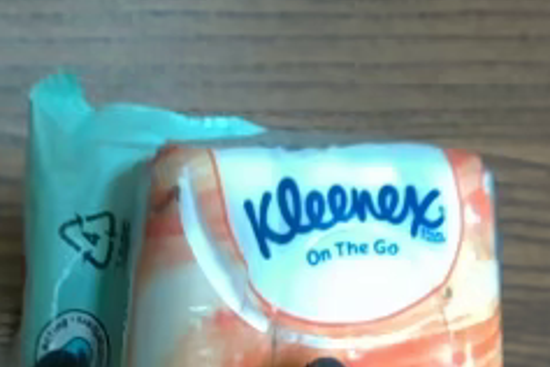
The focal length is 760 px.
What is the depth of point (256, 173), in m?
0.101
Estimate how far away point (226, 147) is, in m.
0.103
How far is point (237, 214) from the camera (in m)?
0.099
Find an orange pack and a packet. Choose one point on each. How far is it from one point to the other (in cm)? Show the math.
Orange pack: at (316, 252), depth ~ 10.0 cm
Packet: at (91, 147), depth ~ 11.8 cm
Difference in the image plane ~ 3.5 cm
Depth difference = 11.8 - 10.0 = 1.8 cm
Straight-line distance = sqrt(difference in the image plane**2 + depth difference**2) = sqrt(3.5**2 + 1.8**2) = 3.9 cm
